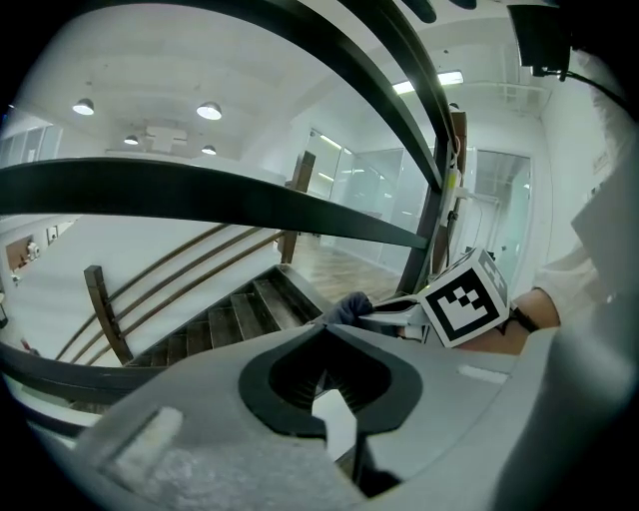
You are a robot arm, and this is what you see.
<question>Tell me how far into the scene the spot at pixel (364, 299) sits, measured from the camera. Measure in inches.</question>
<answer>9.0 inches</answer>
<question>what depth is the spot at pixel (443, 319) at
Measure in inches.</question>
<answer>4.5 inches</answer>
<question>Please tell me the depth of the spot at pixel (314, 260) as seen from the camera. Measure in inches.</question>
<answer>81.4 inches</answer>
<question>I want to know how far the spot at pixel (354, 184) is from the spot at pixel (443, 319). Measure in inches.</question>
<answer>139.8 inches</answer>
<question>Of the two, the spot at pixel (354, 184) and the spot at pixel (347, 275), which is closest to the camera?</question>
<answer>The spot at pixel (347, 275)</answer>
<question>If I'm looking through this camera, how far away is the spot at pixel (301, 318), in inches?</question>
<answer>41.7 inches</answer>
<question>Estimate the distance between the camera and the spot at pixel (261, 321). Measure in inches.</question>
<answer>43.3 inches</answer>
